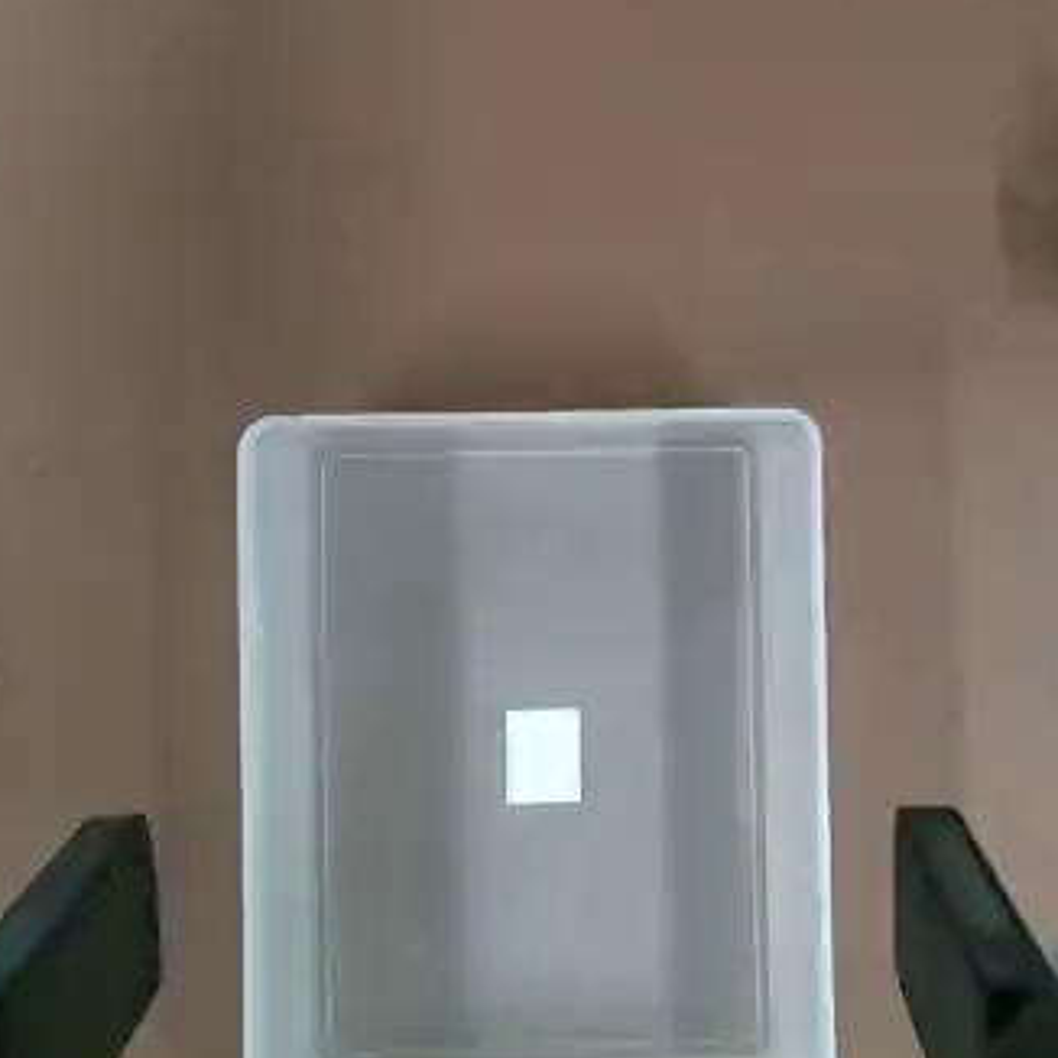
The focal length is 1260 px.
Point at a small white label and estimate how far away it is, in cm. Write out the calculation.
Position in the image: (540, 731)
Edges: (541, 712), (541, 803)
Size in the image = 803 − 712 = 91 px
True size ≈ 4.3 cm
Depth = focal length × true size ÷ size in the image = 1260 × 4.3 ÷ 91 = 59.5 cm
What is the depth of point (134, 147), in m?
0.618
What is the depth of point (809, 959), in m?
0.535
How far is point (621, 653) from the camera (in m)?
0.608
